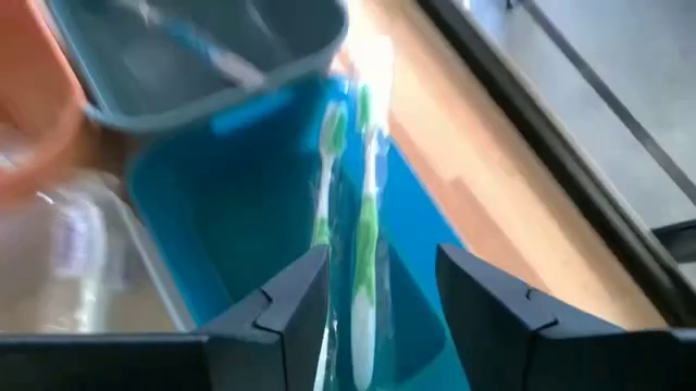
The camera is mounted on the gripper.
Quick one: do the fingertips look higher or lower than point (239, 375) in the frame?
higher
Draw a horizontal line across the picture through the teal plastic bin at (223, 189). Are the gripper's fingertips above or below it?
below
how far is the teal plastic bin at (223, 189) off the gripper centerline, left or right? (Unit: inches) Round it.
4 inches left
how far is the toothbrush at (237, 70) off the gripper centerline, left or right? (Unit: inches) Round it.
4 inches left
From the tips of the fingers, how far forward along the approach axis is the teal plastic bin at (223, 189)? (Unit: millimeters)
122 millimeters
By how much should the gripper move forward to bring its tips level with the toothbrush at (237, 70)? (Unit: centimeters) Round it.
17 centimeters
